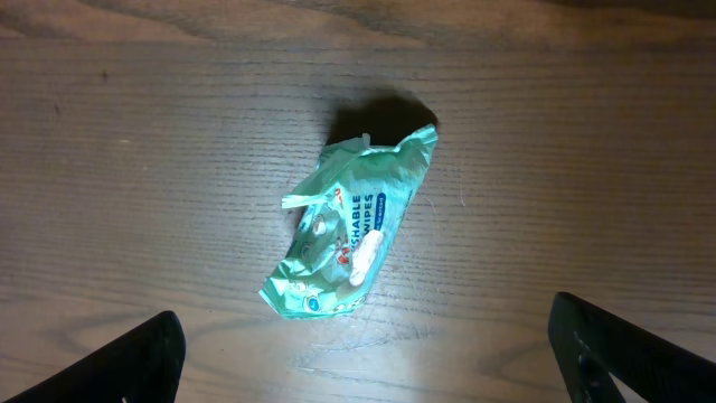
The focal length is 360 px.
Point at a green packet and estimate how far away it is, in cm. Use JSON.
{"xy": [359, 189], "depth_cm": 15.6}
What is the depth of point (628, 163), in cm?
18.5
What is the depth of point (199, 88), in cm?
18.6
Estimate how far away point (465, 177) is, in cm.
19.6
